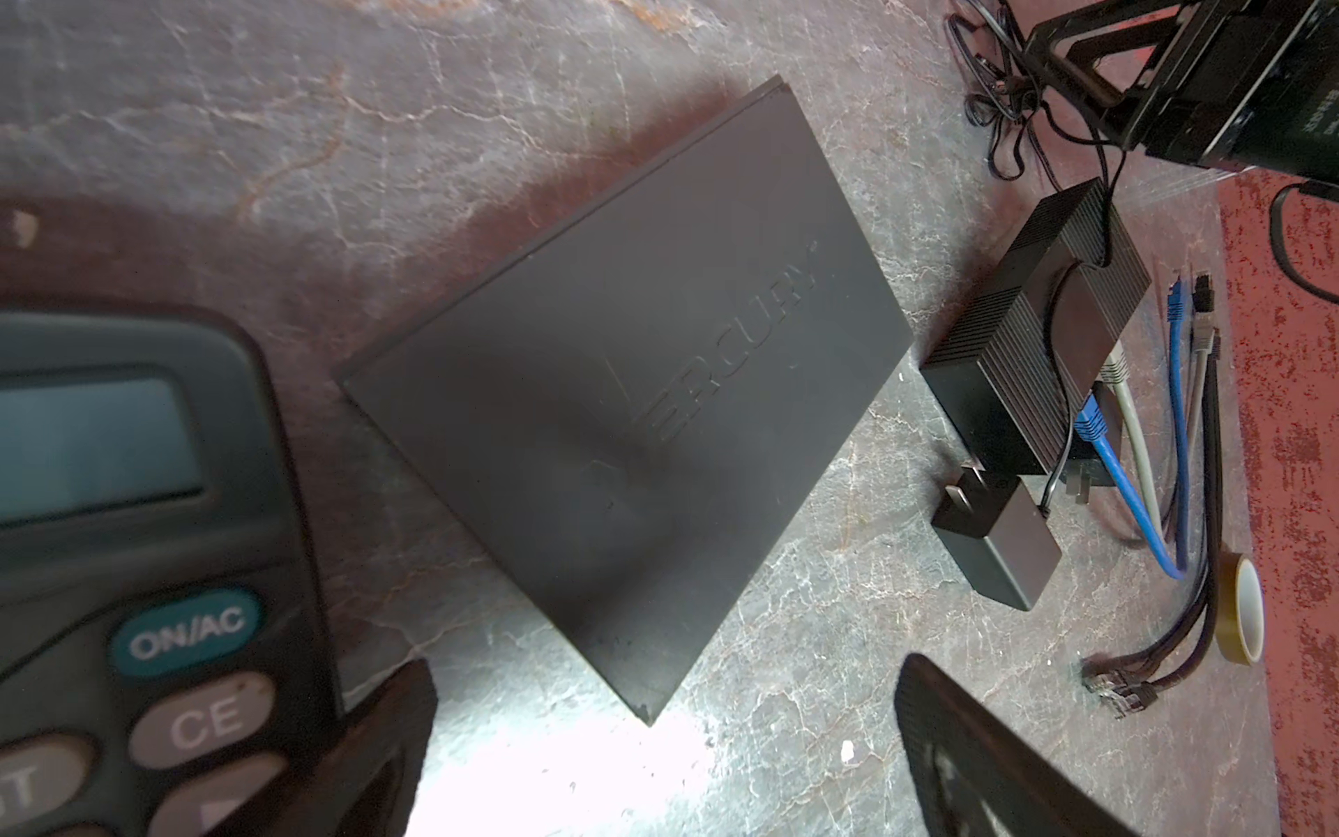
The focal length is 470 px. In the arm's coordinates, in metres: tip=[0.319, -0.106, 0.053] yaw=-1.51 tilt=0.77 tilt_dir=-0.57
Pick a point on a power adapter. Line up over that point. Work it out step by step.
Power adapter: pixel (987, 521)
Spot straight below the gripper: (617, 656)
Offset right in the picture ≈ 0.174 m
Offset up in the picture ≈ 0.021 m
Picture right, in the arm's axes = (cos(yaw), sin(yaw)) = (cos(-1.51), sin(-1.51)) = (0.061, -0.998)
Picture up, in the arm's axes = (-sin(yaw), cos(yaw)) = (0.998, 0.061)
Move = offset right × picture right + offset up × picture up = 0.174 × (0.061, -0.998) + 0.021 × (0.998, 0.061) = (0.032, -0.172) m
New position = tip + move = (0.319, -0.106) + (0.032, -0.172) = (0.351, -0.278) m
Length of the move = √(0.032² + (-0.172)²) = 0.175 m
Already lined up (within 0.02 m)? 0.175 ≥ 0.02, so no
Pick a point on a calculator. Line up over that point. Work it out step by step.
Calculator: pixel (169, 684)
Spot straight below the gripper: (617, 656)
Offset right in the picture ≈ -0.078 m
Offset up in the picture ≈ 0.009 m (as if seen from straight overhead; perspective puts the point's pixel below the landing spot)
Picture right, in the arm's axes = (cos(yaw), sin(yaw)) = (cos(-1.51), sin(-1.51)) = (0.061, -0.998)
Picture up, in the arm's axes = (-sin(yaw), cos(yaw)) = (0.998, 0.061)
Move = offset right × picture right + offset up × picture up = -0.078 × (0.061, -0.998) + 0.009 × (0.998, 0.061) = (0.004, 0.078) m
New position = tip + move = (0.319, -0.106) + (0.004, 0.078) = (0.323, -0.028) m
Length of the move = √(0.004² + 0.078²) = 0.078 m
Already lined up (within 0.02 m)? 0.078 ≥ 0.02, so no
